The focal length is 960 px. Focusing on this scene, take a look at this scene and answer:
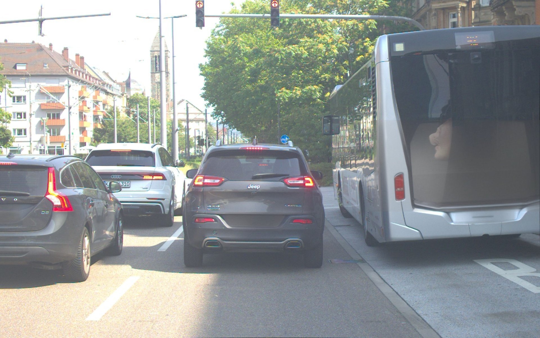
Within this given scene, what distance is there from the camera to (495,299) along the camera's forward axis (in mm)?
9778

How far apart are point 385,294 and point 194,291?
2298mm

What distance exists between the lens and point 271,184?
11920 millimetres

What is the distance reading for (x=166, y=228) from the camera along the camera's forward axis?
737 inches

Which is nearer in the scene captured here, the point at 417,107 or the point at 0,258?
the point at 0,258

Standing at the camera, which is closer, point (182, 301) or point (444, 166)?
point (182, 301)

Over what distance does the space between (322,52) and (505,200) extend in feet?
189

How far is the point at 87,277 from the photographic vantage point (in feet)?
36.5

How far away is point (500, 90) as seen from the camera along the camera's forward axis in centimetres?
1215

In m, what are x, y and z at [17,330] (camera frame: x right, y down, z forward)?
(-2.17, 1.42, 8.35)

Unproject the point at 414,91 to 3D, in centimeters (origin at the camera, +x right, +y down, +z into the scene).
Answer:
(183, -91, 1207)

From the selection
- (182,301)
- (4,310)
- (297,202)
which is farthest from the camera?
(297,202)

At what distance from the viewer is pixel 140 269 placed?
12.5m

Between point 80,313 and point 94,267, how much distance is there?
2227 millimetres

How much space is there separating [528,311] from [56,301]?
15.4 ft

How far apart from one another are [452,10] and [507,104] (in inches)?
2266

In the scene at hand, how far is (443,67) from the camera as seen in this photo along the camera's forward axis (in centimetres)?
1191

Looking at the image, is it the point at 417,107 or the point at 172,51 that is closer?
the point at 417,107

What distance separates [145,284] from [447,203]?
154 inches

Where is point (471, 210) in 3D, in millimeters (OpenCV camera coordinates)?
(2560, 562, 12112)

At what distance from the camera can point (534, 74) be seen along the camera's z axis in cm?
1213

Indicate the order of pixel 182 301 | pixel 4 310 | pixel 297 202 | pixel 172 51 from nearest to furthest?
pixel 4 310
pixel 182 301
pixel 297 202
pixel 172 51

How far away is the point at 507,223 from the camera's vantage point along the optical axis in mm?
12143
